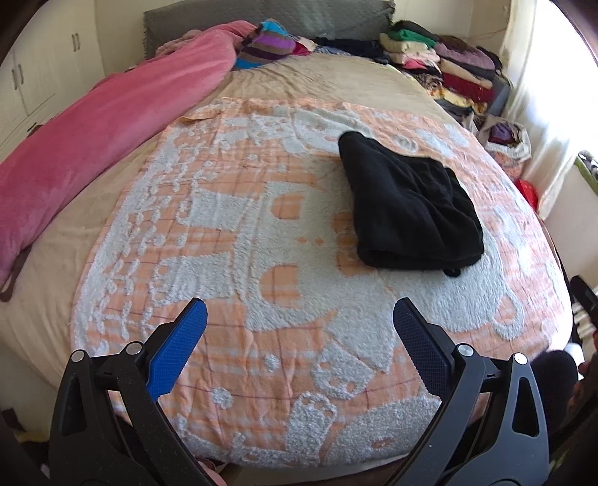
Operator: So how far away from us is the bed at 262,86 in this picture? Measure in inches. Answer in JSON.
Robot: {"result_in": 27.0}
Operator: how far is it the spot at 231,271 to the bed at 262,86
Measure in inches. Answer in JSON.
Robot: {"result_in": 28.4}
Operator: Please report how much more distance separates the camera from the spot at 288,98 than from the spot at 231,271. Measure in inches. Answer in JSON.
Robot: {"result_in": 13.6}
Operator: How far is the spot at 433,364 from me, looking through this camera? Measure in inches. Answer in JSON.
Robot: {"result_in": 2.5}
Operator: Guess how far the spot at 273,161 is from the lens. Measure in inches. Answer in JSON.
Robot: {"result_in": 15.5}
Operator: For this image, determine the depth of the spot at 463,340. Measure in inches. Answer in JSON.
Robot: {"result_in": 8.5}
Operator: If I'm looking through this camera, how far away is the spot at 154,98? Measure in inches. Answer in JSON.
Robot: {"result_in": 17.5}
